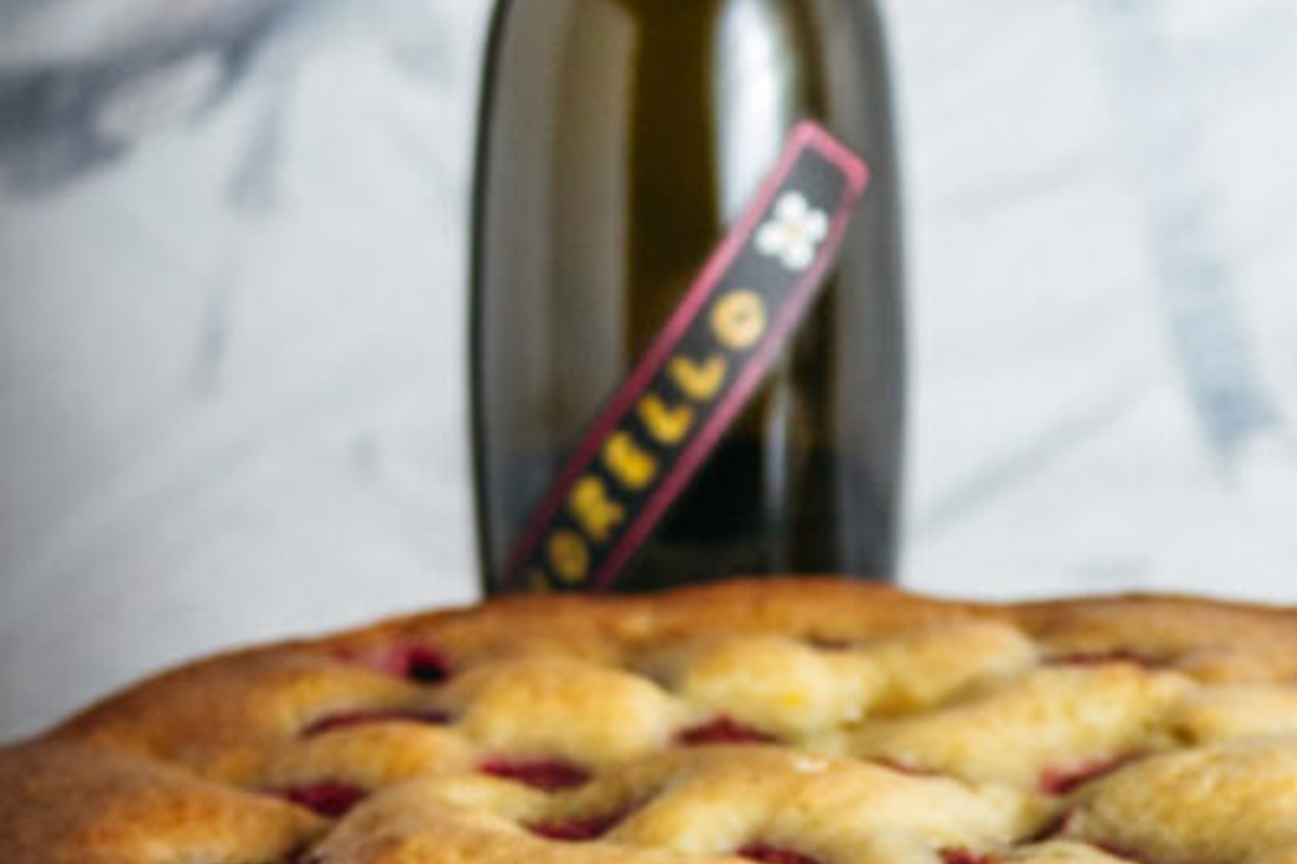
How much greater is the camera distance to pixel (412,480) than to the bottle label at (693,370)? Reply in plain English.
The offset in depth of pixel (412,480) relative to the bottle label at (693,370) is 239 mm.

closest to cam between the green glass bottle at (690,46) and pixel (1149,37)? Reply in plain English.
Of the green glass bottle at (690,46) and pixel (1149,37), the one in front from the camera's view is the green glass bottle at (690,46).

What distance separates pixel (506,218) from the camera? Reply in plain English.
The z-distance from the camera to pixel (506,218) is 903 mm.

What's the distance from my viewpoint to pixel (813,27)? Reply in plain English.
Relative to the camera, pixel (813,27) sits at a depth of 890 mm.

